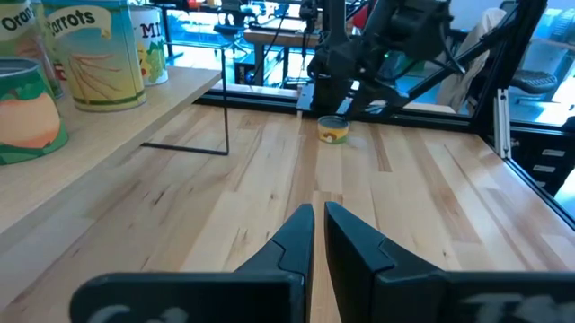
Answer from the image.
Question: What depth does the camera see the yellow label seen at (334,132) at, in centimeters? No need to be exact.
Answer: Roughly 57 centimeters

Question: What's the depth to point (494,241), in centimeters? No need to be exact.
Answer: Roughly 38 centimeters

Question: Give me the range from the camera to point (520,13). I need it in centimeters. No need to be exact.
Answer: Roughly 55 centimeters

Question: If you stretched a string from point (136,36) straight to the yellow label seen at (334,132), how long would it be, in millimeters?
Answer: Roughly 369 millimeters

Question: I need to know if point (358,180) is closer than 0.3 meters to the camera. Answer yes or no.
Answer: No

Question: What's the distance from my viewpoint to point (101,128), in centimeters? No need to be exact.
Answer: Roughly 25 centimeters

